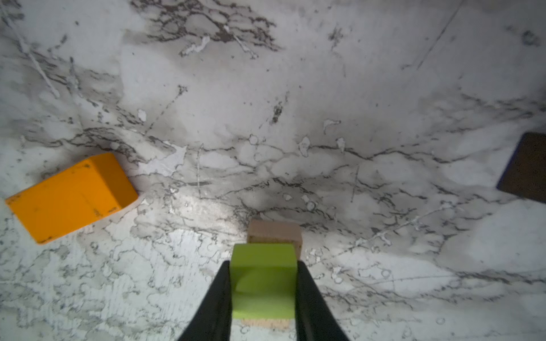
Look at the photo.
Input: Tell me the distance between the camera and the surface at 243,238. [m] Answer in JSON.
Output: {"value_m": 0.116}
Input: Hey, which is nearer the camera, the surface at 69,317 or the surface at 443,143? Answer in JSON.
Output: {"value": "surface at 443,143"}
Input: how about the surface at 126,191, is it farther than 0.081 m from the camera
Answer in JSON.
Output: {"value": true}
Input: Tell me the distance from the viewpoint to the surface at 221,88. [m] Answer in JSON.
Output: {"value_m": 0.095}
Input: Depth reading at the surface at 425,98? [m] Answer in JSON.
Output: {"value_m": 0.092}
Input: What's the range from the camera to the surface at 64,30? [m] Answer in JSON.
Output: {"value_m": 0.091}
